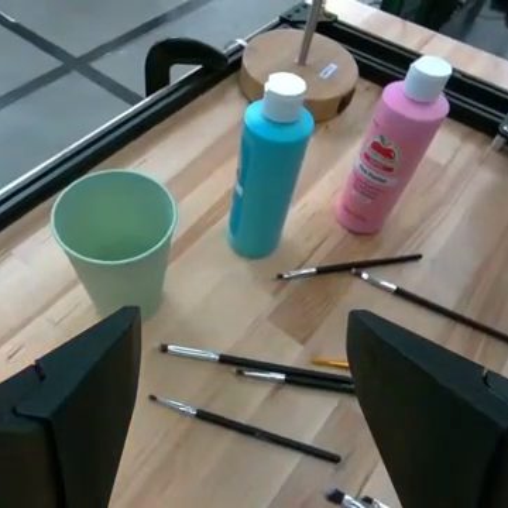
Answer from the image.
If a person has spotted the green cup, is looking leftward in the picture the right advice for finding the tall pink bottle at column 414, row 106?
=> no
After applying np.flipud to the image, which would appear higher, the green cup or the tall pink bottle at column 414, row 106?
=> the green cup
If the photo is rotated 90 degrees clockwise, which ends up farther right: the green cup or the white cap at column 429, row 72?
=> the white cap
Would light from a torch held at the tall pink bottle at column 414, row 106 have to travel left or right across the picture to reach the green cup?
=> left
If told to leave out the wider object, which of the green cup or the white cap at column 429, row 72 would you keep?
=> the white cap
